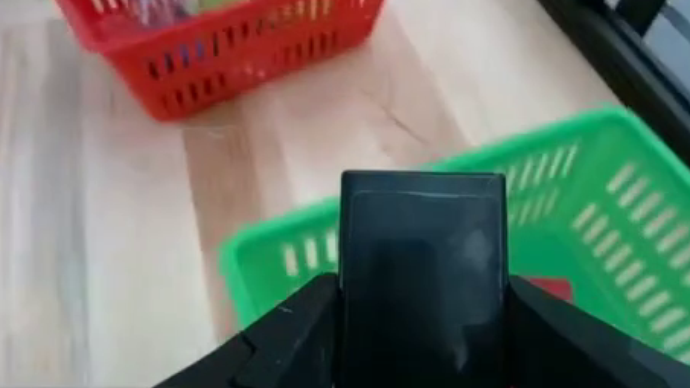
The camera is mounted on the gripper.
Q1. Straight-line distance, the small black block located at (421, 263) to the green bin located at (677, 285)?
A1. about 12.3 cm

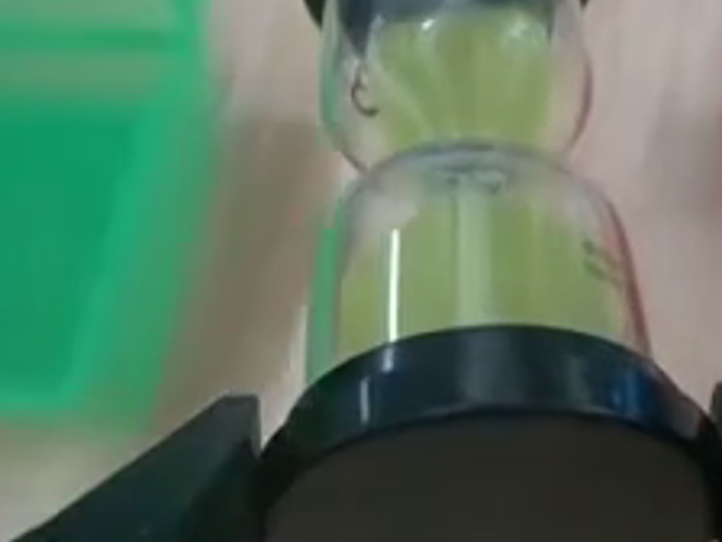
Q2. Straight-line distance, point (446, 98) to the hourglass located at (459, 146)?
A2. about 1.0 cm

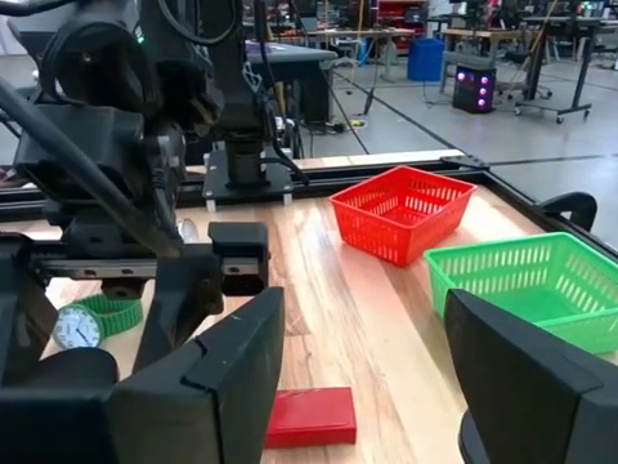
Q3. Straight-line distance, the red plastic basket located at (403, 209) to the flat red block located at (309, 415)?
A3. about 35.7 cm

